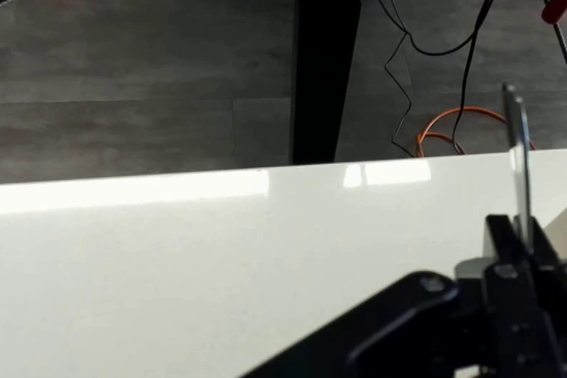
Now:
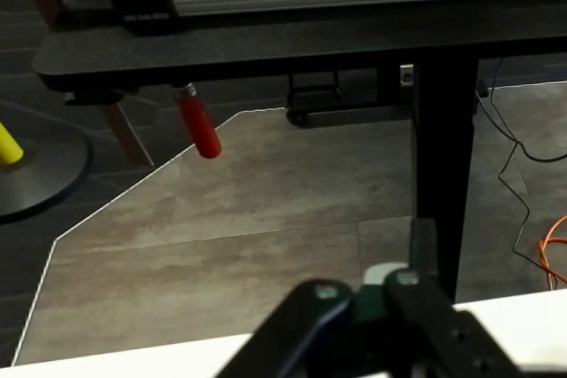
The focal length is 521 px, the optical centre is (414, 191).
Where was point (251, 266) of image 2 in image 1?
[108, 135]
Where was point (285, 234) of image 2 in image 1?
[149, 104]
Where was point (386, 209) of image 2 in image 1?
[264, 88]
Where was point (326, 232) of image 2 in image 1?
[197, 107]
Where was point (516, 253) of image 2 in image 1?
[394, 144]
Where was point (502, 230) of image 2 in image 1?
[383, 121]
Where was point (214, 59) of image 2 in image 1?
out of view
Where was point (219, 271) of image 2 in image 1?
[69, 139]
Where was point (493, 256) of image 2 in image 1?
[372, 145]
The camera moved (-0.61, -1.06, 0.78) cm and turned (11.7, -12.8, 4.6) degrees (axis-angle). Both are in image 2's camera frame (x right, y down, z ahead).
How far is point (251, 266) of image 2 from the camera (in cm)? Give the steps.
Match in image 1: (108, 135)
Lens distortion: small
Corrected for the turn = (108, 135) rotated by (-11.7, 12.8, -4.6) degrees = (249, 260)
Disparity in y = 260 - 266 = -6 px, too small to triangulate
Estimated depth: about 122.0 cm
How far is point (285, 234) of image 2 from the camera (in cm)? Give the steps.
Match in image 1: (149, 104)
Lens distortion: small
Corrected for the turn = (149, 104) rotated by (-11.7, 12.8, -4.6) degrees = (283, 229)
Disparity in y = 229 - 234 = -5 px, too small to triangulate
Estimated depth: about 127.8 cm
